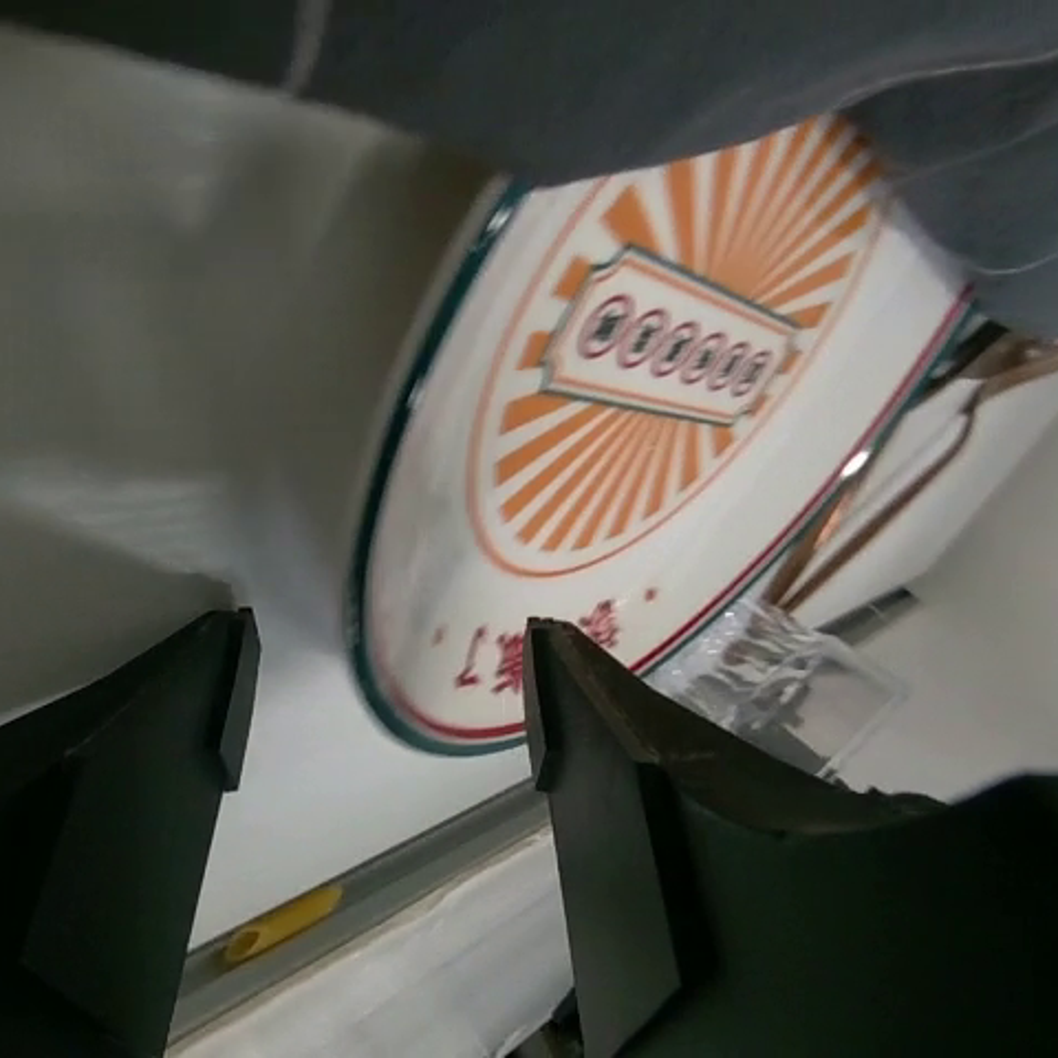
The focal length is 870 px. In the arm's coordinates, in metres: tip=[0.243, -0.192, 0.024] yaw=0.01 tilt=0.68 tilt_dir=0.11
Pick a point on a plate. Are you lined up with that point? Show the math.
Plate: at (660, 358)
Going straight down, the gripper lands at: (381, 633)
Error right in the picture ≈ 0.079 m
Error up in the picture ≈ 0.016 m
Picture right, in the arm's axes = (cos(yaw), sin(yaw)) = (cos(0.01), sin(0.01)) = (1.000, 0.010)
Picture up, in the arm's axes = (-sin(yaw), cos(yaw)) = (-0.010, 1.000)
Move = error right × picture right + error up × picture up = 0.079 × (1.000, 0.010) + 0.016 × (-0.010, 1.000) = (0.079, 0.017) m
New position = tip + move = (0.243, -0.192) + (0.079, 0.017) = (0.322, -0.175) m
Distance to move = √(0.079² + 0.017²) = 0.081 m
Lined up (within 0.02 m)? 0.081 ≥ 0.02, so no
